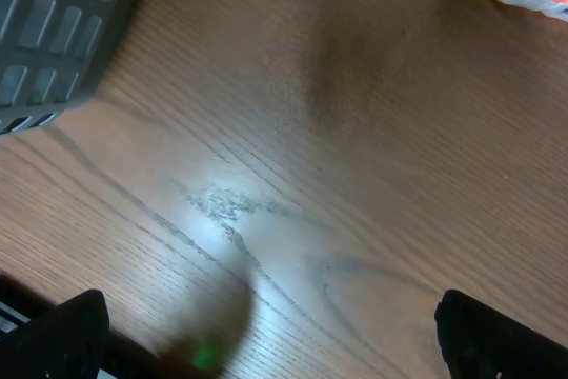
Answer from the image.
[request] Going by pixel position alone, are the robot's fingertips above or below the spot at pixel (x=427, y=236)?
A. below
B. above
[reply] A
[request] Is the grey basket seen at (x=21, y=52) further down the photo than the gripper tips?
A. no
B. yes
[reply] A
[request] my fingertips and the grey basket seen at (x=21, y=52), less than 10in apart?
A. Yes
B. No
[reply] A
